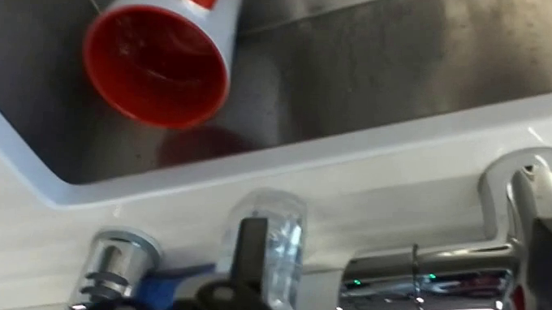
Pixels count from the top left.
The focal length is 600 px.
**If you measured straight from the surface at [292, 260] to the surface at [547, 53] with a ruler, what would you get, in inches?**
7.1

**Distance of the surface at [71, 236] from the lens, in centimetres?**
38.7

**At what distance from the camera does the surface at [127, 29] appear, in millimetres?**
389

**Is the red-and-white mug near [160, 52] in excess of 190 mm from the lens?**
Yep.

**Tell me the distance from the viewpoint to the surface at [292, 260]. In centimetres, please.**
32.1

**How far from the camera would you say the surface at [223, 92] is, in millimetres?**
369

